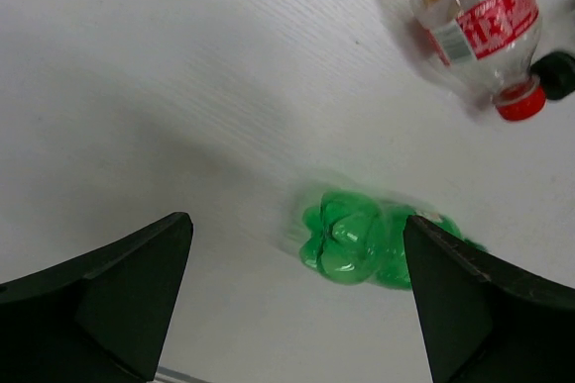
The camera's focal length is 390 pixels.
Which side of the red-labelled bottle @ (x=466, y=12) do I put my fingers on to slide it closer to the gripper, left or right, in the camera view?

right

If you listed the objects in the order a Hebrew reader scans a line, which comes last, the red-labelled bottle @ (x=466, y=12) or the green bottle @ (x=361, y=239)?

the green bottle

